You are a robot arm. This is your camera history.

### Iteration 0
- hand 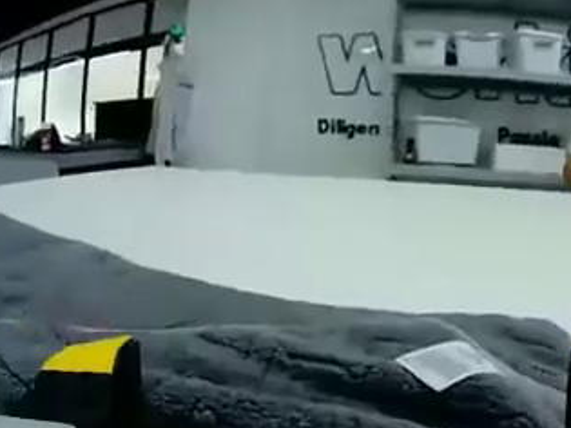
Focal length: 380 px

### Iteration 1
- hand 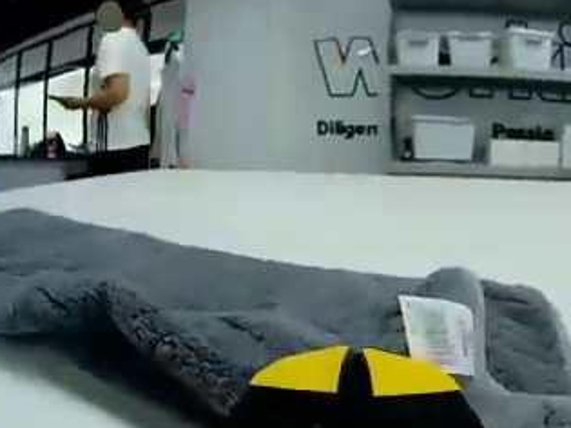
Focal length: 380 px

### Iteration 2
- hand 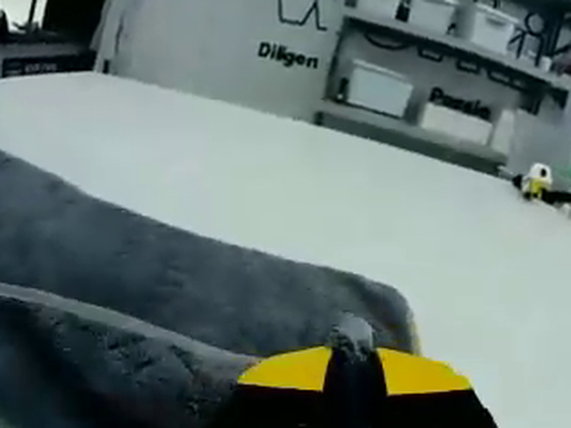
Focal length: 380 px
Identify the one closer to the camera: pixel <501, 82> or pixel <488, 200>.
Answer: Pixel <488, 200>
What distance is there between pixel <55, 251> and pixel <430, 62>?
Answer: Roughly 267.0 centimeters
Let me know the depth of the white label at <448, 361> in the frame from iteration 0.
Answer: Roughly 14.9 centimeters
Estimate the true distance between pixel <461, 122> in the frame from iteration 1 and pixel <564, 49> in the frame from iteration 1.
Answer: Roughly 111.5 centimeters
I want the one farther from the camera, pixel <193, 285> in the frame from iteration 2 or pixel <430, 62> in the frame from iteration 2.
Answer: Pixel <430, 62> in the frame from iteration 2
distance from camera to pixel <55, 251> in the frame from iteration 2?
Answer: Roughly 26.5 centimeters
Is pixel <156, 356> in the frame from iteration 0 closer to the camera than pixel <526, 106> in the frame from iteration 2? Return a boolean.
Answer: True
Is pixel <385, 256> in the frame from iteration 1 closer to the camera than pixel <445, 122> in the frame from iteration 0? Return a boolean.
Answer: True
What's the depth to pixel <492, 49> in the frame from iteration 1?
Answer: Roughly 193.3 centimeters
